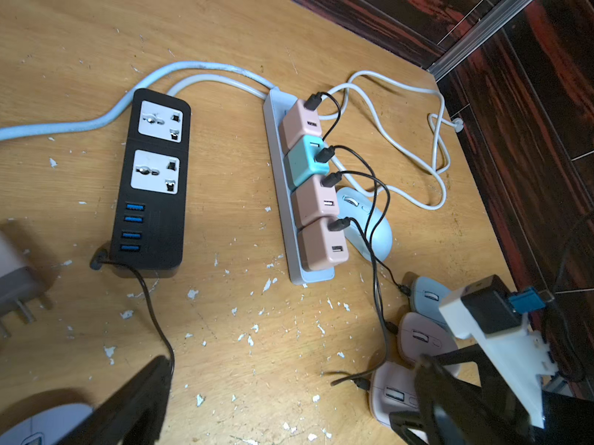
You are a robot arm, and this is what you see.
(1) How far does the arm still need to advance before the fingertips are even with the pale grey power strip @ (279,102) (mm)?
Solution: 280
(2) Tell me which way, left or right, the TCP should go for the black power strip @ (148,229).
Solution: left
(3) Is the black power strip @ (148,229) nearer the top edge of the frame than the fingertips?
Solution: yes
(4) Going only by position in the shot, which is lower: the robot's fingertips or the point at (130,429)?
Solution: the point at (130,429)
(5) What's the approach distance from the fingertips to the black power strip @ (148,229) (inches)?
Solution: 4.3
